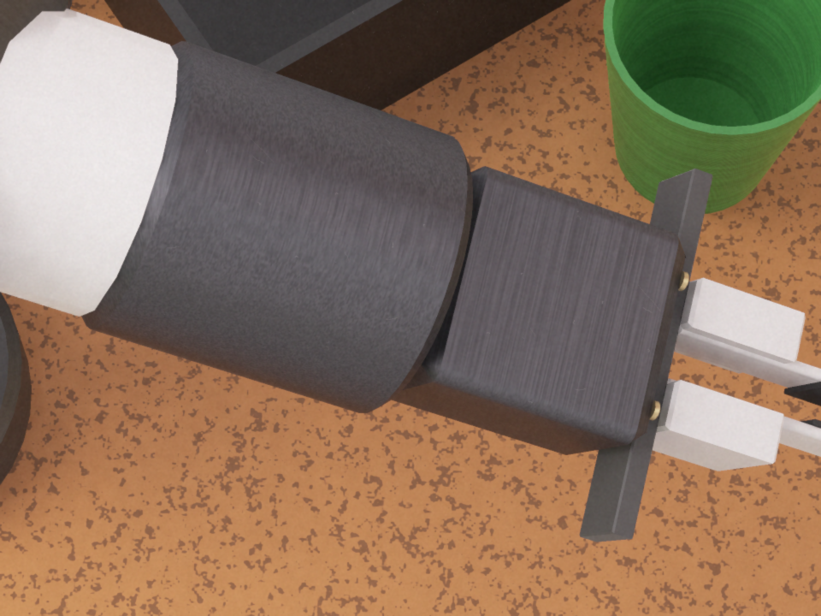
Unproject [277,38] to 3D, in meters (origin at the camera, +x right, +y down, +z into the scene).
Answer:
(-0.050, -0.101, 0.922)

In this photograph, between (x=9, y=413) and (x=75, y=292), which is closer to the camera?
(x=75, y=292)

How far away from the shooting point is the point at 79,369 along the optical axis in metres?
0.87

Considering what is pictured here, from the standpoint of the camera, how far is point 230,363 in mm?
582

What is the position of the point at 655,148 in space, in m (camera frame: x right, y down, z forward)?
(0.085, -0.055, 0.847)

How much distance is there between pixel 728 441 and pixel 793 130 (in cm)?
24.2

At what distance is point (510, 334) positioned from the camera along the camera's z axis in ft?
1.94

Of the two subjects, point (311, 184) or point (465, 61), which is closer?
point (311, 184)

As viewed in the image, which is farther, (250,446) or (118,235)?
(250,446)

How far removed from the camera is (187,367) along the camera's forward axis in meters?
0.88

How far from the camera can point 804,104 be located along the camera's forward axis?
0.82 m

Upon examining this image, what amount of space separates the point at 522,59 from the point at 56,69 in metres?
0.40

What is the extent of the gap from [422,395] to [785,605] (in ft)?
0.93

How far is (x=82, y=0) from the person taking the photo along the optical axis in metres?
0.93

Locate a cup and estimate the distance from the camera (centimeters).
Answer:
(710, 85), 91.7 centimeters

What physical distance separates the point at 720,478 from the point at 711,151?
0.12 meters

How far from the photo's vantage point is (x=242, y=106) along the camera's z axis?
56.4cm

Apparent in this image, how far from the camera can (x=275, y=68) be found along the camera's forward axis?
836mm
